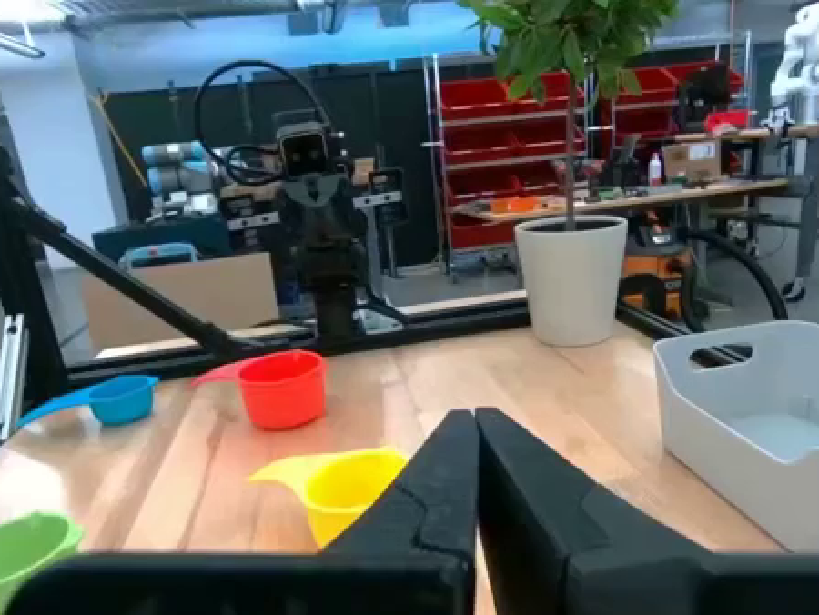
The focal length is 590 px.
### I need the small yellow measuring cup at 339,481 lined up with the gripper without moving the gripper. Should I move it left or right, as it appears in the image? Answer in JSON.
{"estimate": "right"}

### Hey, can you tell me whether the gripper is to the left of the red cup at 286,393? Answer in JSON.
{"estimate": false}

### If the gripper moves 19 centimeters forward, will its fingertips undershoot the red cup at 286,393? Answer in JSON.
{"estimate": true}

